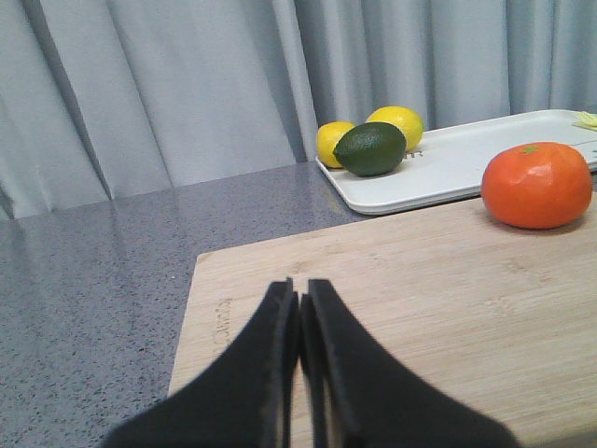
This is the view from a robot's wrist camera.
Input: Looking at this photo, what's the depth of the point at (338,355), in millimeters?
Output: 81 mm
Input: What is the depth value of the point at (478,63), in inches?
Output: 28.0 in
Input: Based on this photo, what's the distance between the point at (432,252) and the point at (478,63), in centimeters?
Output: 49.8 cm
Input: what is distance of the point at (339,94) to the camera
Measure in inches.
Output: 27.7 in
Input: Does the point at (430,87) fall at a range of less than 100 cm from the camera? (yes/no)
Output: Yes
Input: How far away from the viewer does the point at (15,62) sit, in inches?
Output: 23.0 in
